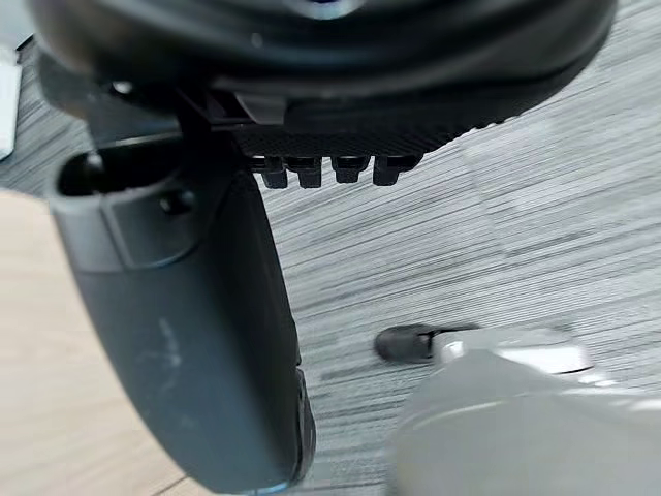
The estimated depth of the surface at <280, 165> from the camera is 0.11 meters.
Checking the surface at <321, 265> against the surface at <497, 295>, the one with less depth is the surface at <497, 295>.
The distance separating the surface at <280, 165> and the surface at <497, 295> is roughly 0.53 meters.
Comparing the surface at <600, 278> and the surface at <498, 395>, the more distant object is the surface at <600, 278>.
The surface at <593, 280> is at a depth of 0.50 meters.
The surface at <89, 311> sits 0.05 meters from the camera.
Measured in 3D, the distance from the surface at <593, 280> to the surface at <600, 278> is 0.01 meters.
